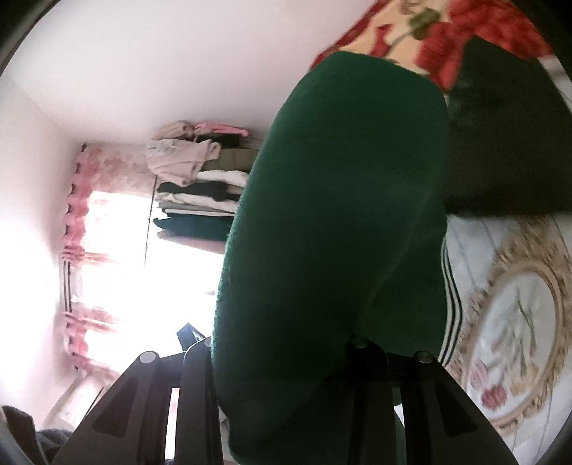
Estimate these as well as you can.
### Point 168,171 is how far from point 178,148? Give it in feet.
0.7 feet.

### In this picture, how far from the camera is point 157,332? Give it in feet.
6.3 feet.

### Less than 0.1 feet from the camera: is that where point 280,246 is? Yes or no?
No.

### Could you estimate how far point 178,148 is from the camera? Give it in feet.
5.1 feet.

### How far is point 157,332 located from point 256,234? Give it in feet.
8.1 feet.

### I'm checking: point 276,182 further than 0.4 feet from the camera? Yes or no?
No.

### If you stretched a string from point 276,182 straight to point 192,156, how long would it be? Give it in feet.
5.9 feet.

